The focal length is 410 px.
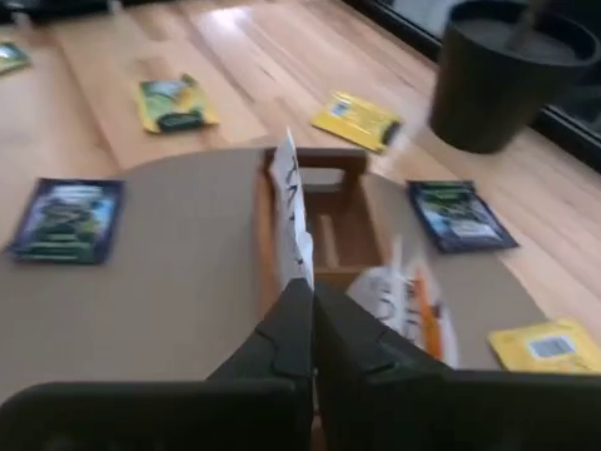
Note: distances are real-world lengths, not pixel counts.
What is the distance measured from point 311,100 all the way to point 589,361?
31.1cm

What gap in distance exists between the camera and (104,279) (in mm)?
254

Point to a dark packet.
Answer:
[450,206]

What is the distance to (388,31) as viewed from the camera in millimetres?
544

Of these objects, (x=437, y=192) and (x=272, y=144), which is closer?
(x=437, y=192)

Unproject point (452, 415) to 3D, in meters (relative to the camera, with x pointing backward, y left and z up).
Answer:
(-0.040, -0.015, -0.018)

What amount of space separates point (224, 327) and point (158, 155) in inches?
6.64

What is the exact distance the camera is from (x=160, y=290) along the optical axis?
25.5cm

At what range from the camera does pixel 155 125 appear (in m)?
0.36

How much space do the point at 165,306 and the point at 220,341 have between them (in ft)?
0.14

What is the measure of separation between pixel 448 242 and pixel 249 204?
15.0 centimetres

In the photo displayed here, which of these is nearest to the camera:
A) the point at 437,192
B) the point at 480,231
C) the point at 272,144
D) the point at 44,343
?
the point at 44,343

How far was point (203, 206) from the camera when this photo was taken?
12.03 inches

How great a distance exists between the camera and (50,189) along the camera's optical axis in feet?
0.94

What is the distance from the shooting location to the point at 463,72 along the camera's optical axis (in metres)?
0.34

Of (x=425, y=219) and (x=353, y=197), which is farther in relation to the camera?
(x=425, y=219)

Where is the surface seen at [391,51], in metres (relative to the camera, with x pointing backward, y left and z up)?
(-0.508, -0.111, 0.213)

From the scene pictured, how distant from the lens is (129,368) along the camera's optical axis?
0.22m
